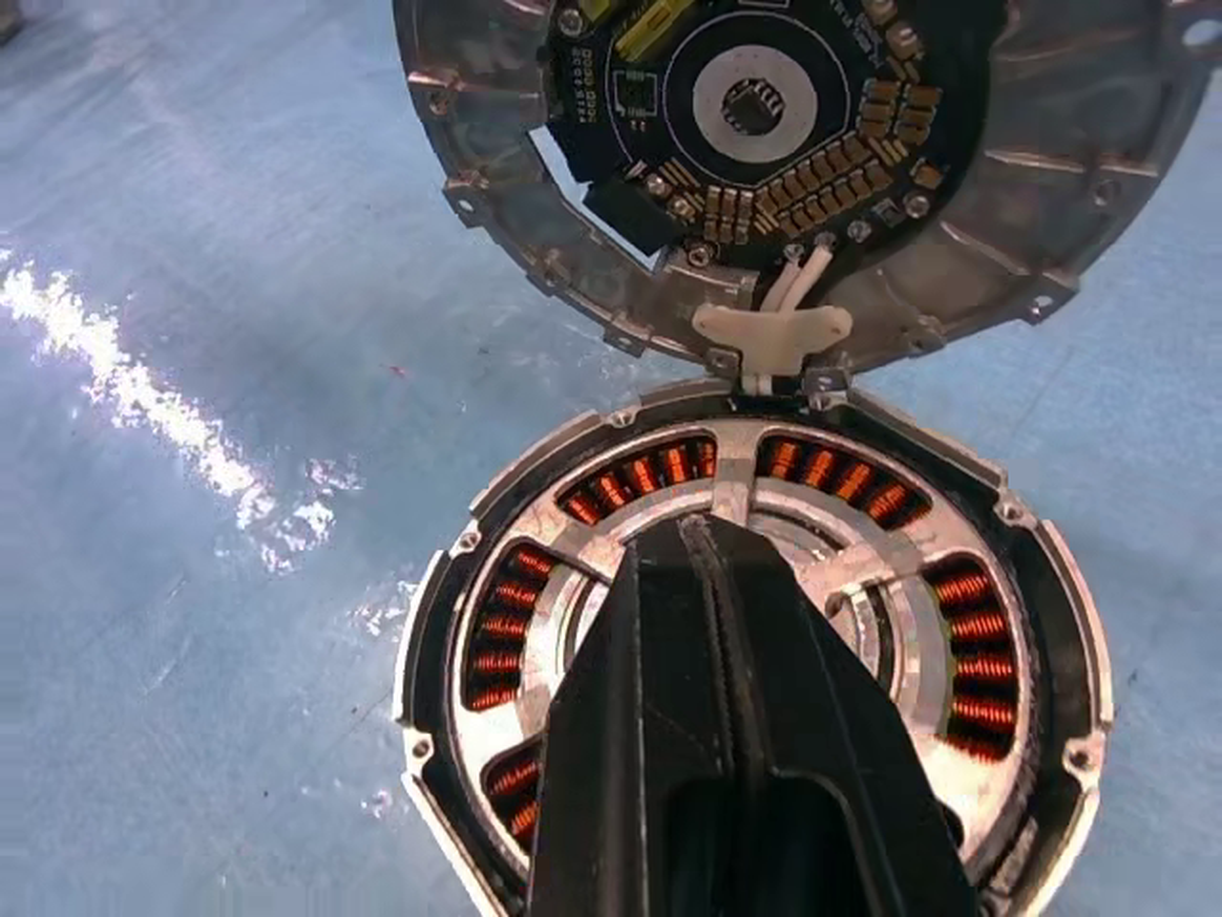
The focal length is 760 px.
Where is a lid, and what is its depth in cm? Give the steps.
Position in the image: (860, 182)
Edge pixels: (445, 188), (1154, 188)
Apparent size = 1154 - 445 = 709 px
Actual size ≈ 9.2 cm
Depth = focal length · actual size / apparent size = 760 · 9.2 / 709 = 9.9 cm
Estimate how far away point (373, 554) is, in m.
0.177
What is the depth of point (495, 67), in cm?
10.2
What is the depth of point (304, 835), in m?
0.141
